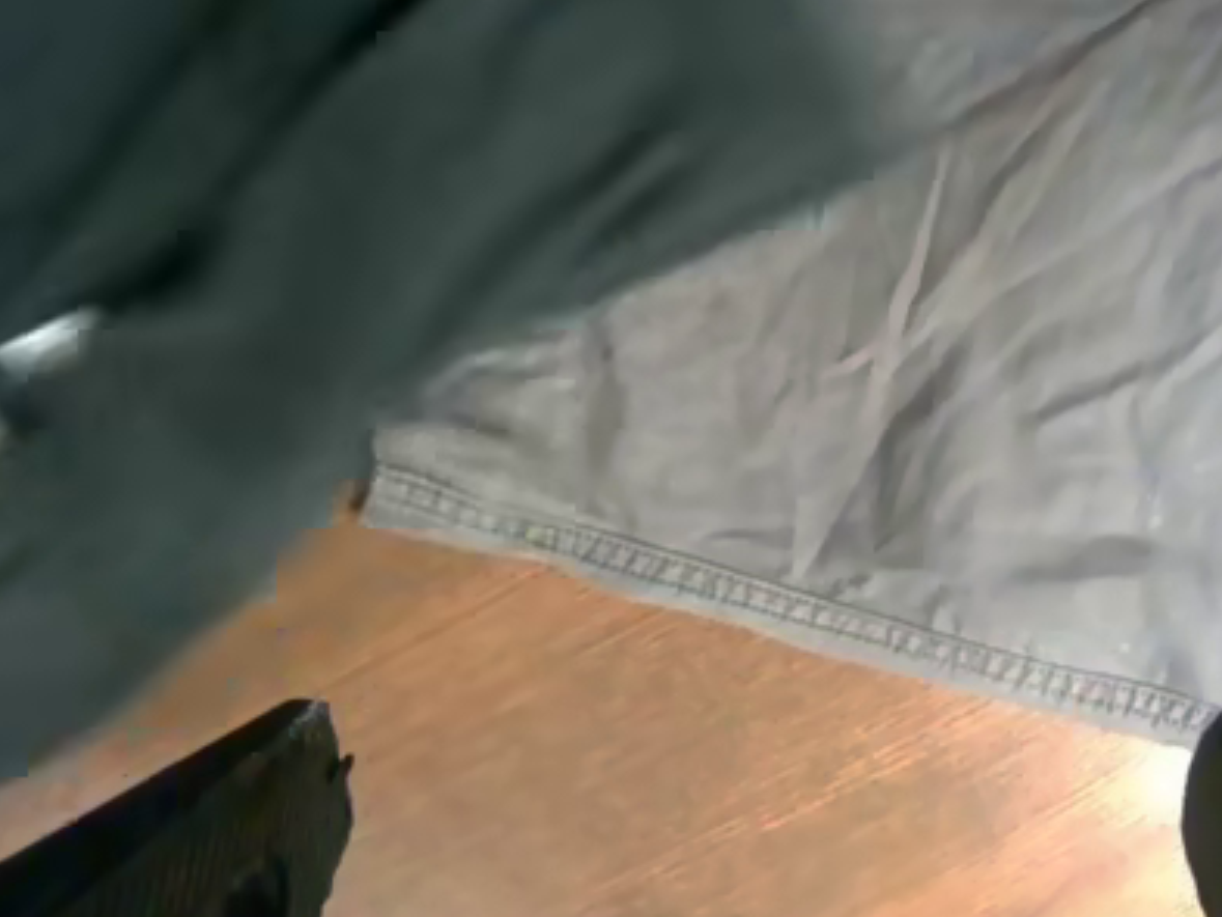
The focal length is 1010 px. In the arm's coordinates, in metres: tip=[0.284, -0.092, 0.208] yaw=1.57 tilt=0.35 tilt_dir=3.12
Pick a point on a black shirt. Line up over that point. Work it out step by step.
Black shirt: pixel (122, 237)
Where the gripper would land: (764, 443)
Offset right in the image ~ -0.193 m
Offset up in the image ~ 0.062 m
Image right, in the arm's axes = (cos(yaw), sin(yaw)) = (cos(1.57), sin(1.57)) = (0.001, 1.000)
Image up, in the arm's axes = (-sin(yaw), cos(yaw)) = (-1.000, 0.001)
Move = offset right * image right + offset up * image up = -0.193 * (0.001, 1.000) + 0.062 * (-1.000, 0.001) = (-0.062, -0.193) m
New position = tip + move = (0.284, -0.092) + (-0.062, -0.193) = (0.222, -0.285) m
Distance to move = sqrt((-0.062)**2 + (-0.193)**2) = 0.203 m
Lined up before the move (within 0.02 m)? 0.203 >= 0.02, so no
